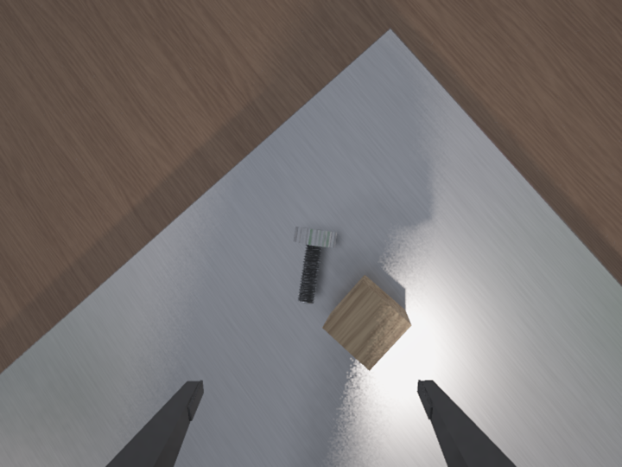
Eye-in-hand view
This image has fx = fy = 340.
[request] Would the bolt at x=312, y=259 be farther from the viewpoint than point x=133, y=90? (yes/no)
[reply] No
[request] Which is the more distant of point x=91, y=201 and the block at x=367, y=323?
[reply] Point x=91, y=201
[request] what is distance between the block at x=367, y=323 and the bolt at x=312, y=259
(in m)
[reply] Approximately 0.073 m
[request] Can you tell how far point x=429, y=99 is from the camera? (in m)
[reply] Approximately 0.308 m
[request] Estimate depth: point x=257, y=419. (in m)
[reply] Approximately 0.338 m
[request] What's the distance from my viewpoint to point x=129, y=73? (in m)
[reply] Approximately 1.111 m
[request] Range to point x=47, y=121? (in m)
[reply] Approximately 1.172 m
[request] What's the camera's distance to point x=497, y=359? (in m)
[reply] Approximately 0.297 m
